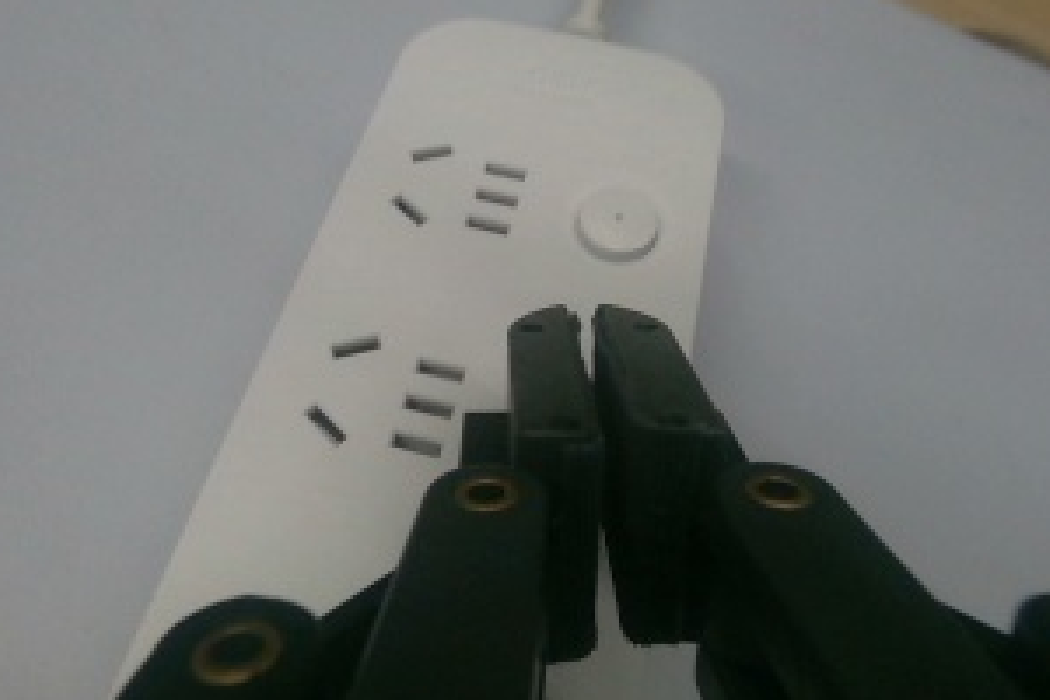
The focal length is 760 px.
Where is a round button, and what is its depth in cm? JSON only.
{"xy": [617, 215], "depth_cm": 13.5}
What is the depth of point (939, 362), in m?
0.161
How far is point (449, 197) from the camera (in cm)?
13.7
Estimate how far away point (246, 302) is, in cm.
16.1
